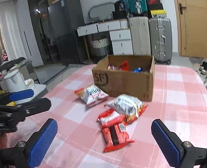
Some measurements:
**Distance from the chip bag at (91, 94) to the surface at (79, 7) in metres? Leave out the unit.**
2.80

**Tell me the distance from the viewpoint to the box at (125, 78). Use metres. Leave out the unit.**
0.38

**Tell which is farther away: the chip bag at (91, 94) or the red striped pack at (115, 135).**
chip bag

**Is it the case that the surface at (28, 130) is closer to the camera than the surface at (63, 27)?**
Yes.

**So how far away from us is the surface at (89, 3) in this picture in metres? Leave out the unit.**
2.30

**Give the depth of the surface at (186, 7) relative to the camera. Use metres. Leave out the unit.**
1.55

**I'd like the distance from the camera to the surface at (122, 0). Use metres. Leave out the unit.**
1.80

